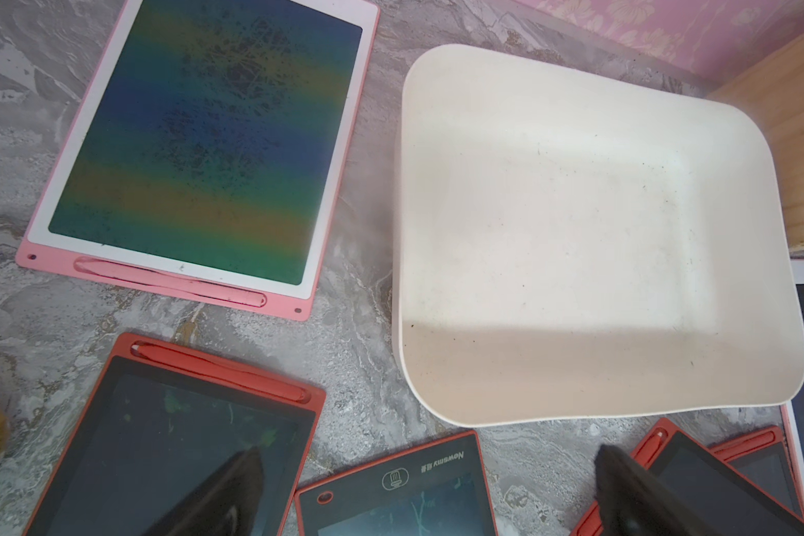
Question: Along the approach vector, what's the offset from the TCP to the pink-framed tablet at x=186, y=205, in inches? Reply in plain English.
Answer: Projected onto the approach axis, the distance from the fingertips to the pink-framed tablet at x=186, y=205 comes to 7.5 inches.

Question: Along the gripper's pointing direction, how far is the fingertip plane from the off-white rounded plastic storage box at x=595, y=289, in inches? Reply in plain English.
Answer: The axial distance from the jaws to the off-white rounded plastic storage box at x=595, y=289 is 9.1 inches.

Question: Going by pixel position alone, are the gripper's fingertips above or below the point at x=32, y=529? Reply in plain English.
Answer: The gripper's fingertips appear above the point at x=32, y=529 in the image.

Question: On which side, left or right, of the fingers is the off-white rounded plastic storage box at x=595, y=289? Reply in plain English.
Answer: The lateral correction needed for the off-white rounded plastic storage box at x=595, y=289 is to the right.

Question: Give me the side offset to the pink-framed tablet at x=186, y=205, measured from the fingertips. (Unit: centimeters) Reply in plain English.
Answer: Compared with the fingertips, the pink-framed tablet at x=186, y=205 sits off to the side by 18.1 centimeters left.

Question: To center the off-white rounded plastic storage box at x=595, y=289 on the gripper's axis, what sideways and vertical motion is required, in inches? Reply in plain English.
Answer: The alignment correction needed for the off-white rounded plastic storage box at x=595, y=289 in the tool frame is 6.4 inches right and 3.3 inches down.

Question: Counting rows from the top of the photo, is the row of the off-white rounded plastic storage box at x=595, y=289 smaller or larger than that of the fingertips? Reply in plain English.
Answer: The row number is smaller for the off-white rounded plastic storage box at x=595, y=289.

